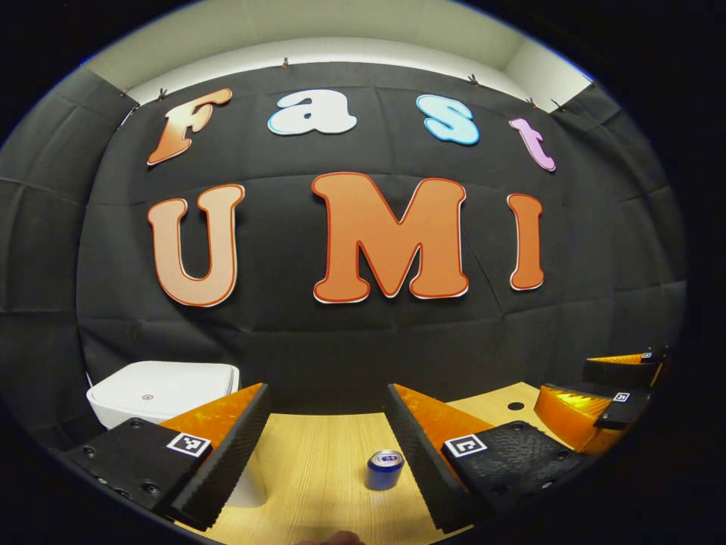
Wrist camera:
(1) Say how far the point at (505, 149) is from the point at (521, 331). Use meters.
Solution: 0.662 meters
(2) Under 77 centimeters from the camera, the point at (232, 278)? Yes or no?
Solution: Yes
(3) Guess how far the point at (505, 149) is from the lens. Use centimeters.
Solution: 61.0 centimeters
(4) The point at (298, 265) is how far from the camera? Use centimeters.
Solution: 53.6 centimeters
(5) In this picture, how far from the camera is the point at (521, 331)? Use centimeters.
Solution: 62.4 centimeters
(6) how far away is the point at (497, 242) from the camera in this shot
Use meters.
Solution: 0.590 meters
